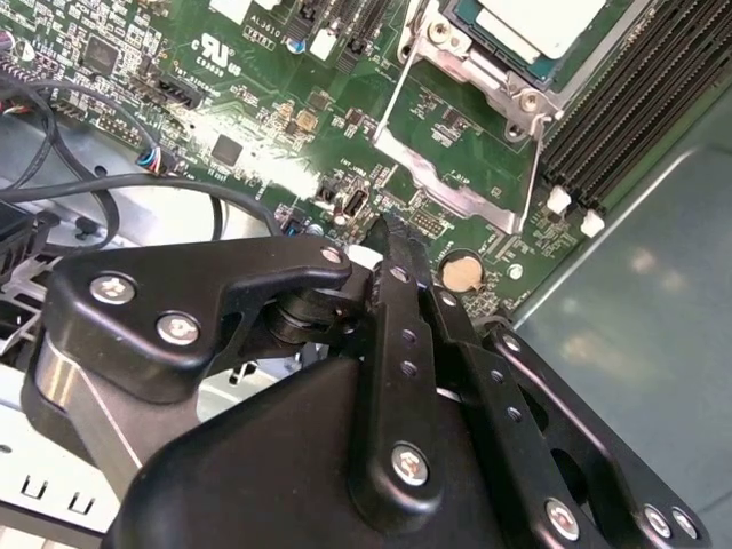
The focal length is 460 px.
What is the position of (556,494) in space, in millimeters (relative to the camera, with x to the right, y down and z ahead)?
(30, 35, 70)

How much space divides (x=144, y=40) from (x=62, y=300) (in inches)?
5.99

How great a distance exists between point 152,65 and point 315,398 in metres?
0.17

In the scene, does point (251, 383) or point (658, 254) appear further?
point (658, 254)

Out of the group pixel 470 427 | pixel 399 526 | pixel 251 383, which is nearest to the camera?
pixel 399 526

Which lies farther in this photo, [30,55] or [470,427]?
[30,55]

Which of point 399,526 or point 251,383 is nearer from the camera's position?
point 399,526

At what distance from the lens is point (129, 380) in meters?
0.07

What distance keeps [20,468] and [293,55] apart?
7.66 inches

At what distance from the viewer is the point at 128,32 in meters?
0.17

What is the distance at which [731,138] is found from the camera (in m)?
0.17

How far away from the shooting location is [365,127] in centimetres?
19.3

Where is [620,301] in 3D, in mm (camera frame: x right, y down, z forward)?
(105, 12, 185)

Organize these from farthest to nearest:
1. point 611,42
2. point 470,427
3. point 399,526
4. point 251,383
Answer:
point 611,42
point 251,383
point 470,427
point 399,526

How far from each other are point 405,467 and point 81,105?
201 millimetres

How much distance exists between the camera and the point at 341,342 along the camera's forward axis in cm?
11.6

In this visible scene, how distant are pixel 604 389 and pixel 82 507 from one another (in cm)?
21.6

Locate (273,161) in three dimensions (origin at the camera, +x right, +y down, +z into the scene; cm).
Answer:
(-4.0, -4.9, 20.0)

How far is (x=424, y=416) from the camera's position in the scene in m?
0.07

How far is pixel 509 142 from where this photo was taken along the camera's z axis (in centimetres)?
19.6

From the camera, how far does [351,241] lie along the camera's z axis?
22.0cm

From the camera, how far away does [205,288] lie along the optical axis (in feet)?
0.26

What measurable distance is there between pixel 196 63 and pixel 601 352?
199 millimetres
